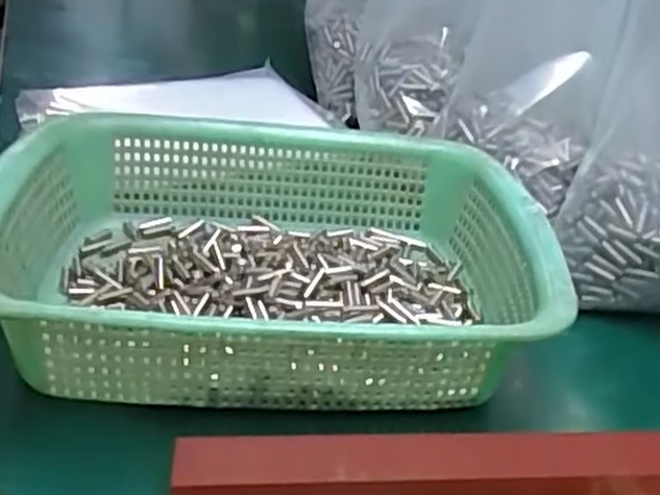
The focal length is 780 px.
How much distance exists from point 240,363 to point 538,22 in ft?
1.09

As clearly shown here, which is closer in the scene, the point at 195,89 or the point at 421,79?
the point at 421,79

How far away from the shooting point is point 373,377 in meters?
0.37

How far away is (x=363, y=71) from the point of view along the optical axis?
67.5 cm

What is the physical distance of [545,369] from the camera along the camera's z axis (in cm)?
53.1

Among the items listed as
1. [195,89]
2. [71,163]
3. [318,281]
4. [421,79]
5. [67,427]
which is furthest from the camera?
[195,89]

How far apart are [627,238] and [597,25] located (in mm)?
164

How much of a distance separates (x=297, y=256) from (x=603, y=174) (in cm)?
20.3

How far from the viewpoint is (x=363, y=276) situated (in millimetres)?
442

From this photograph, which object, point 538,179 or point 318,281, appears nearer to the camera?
point 318,281

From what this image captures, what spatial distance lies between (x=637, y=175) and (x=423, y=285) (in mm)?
154

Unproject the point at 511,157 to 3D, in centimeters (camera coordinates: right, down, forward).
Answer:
(12.6, -6.2, 53.3)

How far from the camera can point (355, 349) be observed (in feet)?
1.18

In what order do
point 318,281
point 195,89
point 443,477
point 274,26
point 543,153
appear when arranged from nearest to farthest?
point 443,477 < point 318,281 < point 543,153 < point 195,89 < point 274,26

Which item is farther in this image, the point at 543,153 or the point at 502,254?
the point at 543,153

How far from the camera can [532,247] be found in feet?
1.40

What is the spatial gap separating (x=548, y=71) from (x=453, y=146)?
0.09 m

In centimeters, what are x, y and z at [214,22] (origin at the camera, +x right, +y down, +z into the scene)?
(-21.2, -41.5, 144.0)

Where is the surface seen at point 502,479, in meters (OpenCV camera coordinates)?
(0.072, 0.097, 0.320)

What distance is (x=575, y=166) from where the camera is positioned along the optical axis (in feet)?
1.78

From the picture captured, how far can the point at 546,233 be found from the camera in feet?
1.40

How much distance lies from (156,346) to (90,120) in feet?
0.68

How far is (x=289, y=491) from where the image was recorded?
30.9 centimetres
